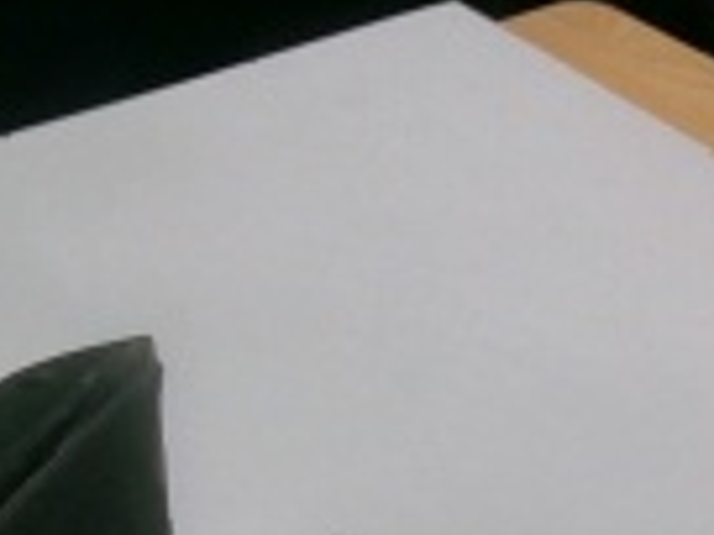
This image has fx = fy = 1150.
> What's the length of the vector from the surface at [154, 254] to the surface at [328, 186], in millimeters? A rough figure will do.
around 79mm
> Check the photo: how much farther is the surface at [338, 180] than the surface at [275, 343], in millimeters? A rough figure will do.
around 85mm
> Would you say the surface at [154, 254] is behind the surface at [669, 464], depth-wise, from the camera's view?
yep
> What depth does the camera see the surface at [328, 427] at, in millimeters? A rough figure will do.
around 373mm
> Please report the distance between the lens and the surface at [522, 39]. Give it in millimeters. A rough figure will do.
around 594mm
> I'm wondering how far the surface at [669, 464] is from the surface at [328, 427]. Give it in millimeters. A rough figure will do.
around 111mm
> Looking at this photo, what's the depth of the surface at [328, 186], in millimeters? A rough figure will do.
around 491mm
